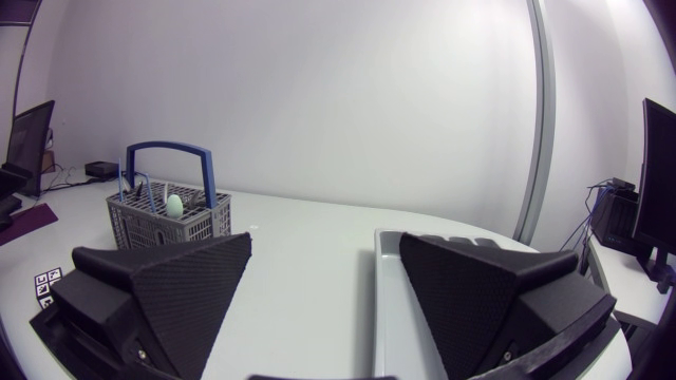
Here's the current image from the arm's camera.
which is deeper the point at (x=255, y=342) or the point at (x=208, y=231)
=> the point at (x=208, y=231)
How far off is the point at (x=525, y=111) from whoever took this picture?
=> approximately 67.6 cm
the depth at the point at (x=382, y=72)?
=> approximately 72.2 cm
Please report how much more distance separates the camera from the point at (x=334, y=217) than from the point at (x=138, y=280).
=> approximately 64.3 cm
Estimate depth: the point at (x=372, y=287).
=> approximately 36.9 cm
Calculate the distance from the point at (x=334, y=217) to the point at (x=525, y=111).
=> approximately 84.0 cm
